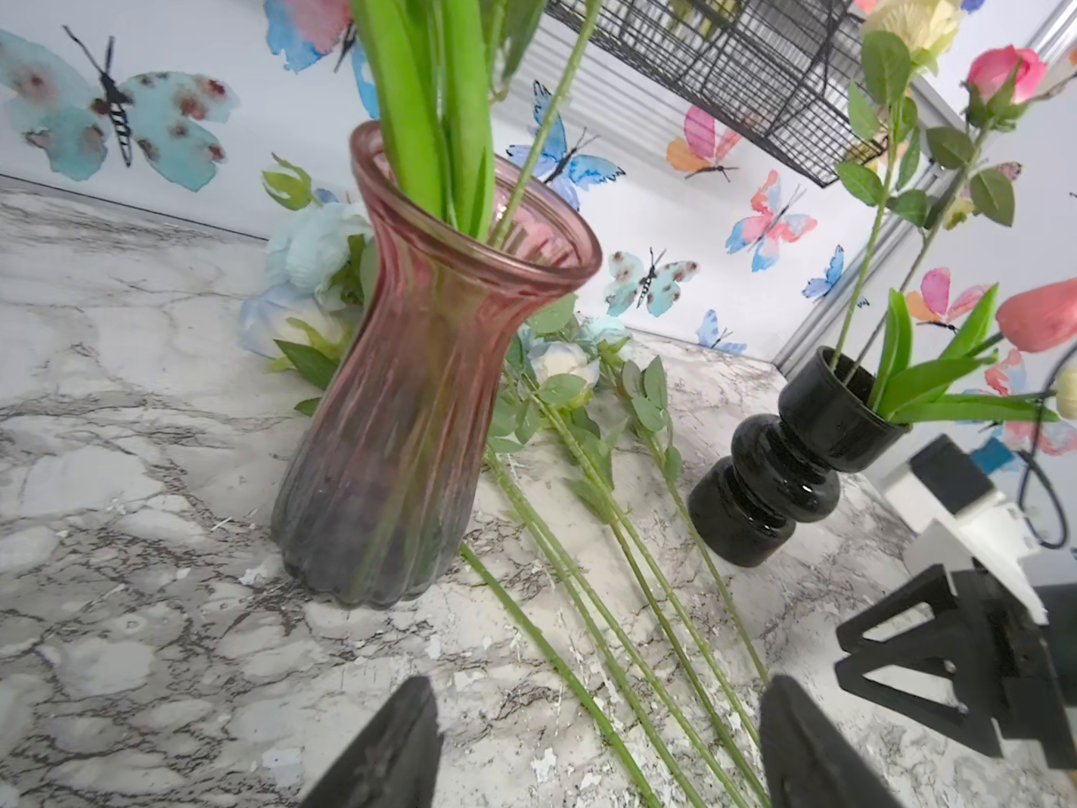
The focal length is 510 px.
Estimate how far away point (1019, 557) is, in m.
0.260
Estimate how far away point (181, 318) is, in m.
0.356
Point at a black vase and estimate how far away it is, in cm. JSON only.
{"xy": [772, 485], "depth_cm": 41.9}
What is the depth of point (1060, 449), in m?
0.649
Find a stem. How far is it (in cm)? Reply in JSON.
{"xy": [515, 611], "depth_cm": 32.2}
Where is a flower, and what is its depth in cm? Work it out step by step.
Pixel: (1054, 312)
Edges: (1047, 285), (1068, 339)
Apparent size = √((1068 − 1047)² + (339 − 285)²) = 58 px
Physical size ≈ 2.8 cm
Distance from the camera = focal length × physical size / apparent size = 510 × 2.8 / 58 = 24.6 cm
